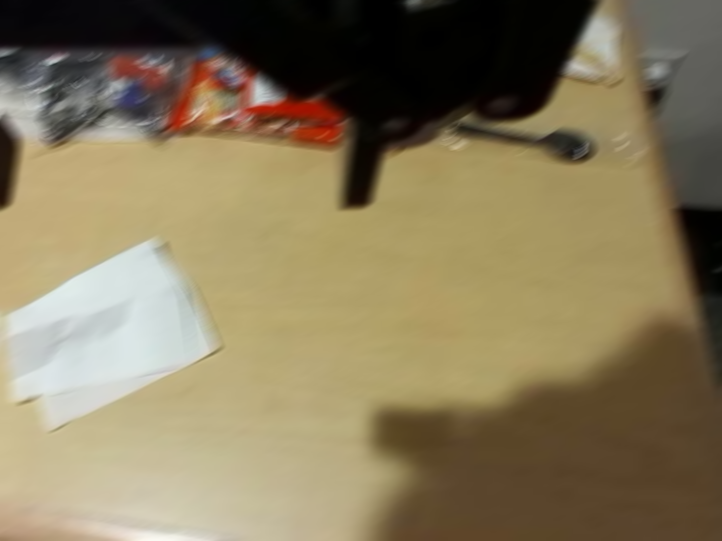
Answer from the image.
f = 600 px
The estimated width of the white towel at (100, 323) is 16.9 cm.
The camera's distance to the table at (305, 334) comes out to 51.1 cm.
